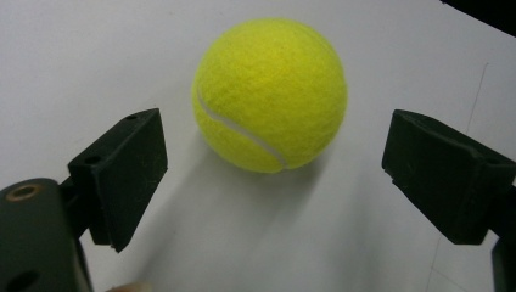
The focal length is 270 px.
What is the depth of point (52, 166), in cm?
12.1
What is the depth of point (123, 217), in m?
0.073
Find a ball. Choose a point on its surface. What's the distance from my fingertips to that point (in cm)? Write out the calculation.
Where the fingertips would meet: at (269, 134), depth ≈ 10.8 cm
Ball: at (271, 94), depth ≈ 9.0 cm
Ahead = object depth - fingertip depth = 9.0 - 10.8 = -1.8 cm
Right of the fingertips ≈ 0.0 cm
Down from the fingertips ≈ -1.3 cm
Total distance = √(ahead² + right² + down²) = √((-1.8)² + 0.0² + (-1.3)²) = 2.2 cm
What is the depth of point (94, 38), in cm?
16.2
